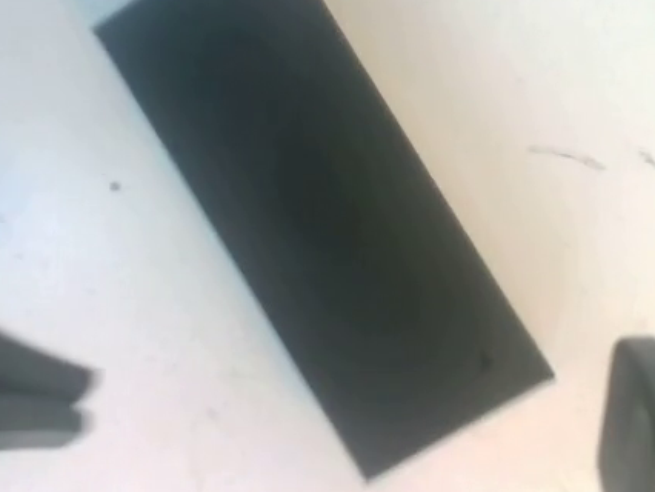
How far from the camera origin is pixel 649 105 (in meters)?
0.326

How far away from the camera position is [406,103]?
0.344 meters

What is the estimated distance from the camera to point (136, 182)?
364 mm

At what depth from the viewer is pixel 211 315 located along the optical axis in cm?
35.9

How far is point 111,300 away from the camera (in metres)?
0.366

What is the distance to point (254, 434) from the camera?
358mm

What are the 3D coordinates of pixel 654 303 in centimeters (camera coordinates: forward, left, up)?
(32.7, -11.4, -2.0)

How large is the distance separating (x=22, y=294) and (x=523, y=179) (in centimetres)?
20.0

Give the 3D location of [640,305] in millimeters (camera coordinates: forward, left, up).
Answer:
(328, -109, -21)

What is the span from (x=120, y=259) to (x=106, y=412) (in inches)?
2.36

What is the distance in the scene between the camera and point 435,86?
0.341 metres

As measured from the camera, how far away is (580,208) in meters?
0.332

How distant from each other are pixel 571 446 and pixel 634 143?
10.9cm

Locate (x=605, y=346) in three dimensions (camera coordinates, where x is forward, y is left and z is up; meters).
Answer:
(0.331, -0.098, -0.036)

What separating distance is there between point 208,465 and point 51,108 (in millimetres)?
154

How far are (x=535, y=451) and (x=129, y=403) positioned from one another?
0.154 m

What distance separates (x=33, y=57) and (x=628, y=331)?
251 millimetres

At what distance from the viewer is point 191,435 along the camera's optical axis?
1.185 ft
